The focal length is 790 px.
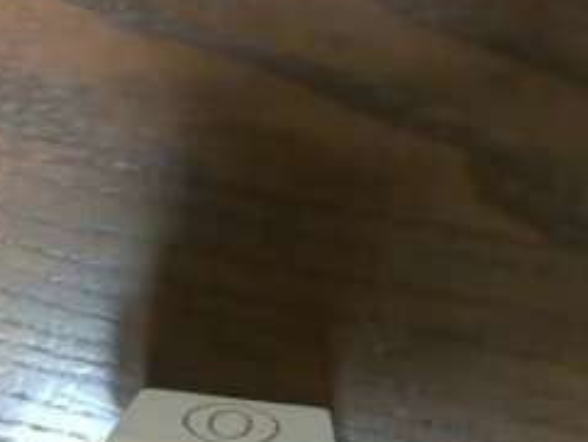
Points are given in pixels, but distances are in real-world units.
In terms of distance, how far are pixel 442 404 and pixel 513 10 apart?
2.34 inches

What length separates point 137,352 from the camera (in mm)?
124

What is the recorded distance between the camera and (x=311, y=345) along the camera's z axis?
0.408 feet

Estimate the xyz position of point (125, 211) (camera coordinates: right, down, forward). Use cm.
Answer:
(-2.7, -0.2, 12.4)

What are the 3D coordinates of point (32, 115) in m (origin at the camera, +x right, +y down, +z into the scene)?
(-0.042, -0.017, 0.123)

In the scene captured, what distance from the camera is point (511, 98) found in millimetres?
124

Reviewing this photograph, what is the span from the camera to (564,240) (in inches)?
4.88

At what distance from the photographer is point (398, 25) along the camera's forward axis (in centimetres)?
12.3

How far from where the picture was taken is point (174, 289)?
12.4 cm

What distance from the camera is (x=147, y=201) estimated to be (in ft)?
0.406

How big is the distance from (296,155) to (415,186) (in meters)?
0.019

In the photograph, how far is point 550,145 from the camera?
0.406 ft

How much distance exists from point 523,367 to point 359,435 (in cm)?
2.7

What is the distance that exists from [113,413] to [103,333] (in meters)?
0.013

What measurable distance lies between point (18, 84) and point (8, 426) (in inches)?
2.20

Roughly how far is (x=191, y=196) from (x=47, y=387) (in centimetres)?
3.9

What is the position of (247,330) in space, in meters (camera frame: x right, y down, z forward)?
(-0.008, 0.017, 0.124)

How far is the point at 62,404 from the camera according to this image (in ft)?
0.408
